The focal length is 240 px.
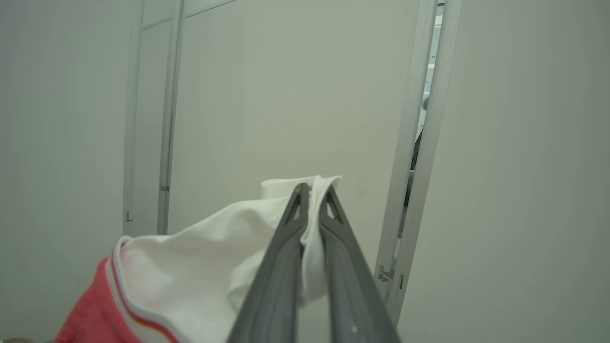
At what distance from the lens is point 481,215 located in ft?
1.271

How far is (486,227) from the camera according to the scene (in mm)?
385

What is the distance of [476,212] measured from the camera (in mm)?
390

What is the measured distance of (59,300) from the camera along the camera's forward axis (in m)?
0.654
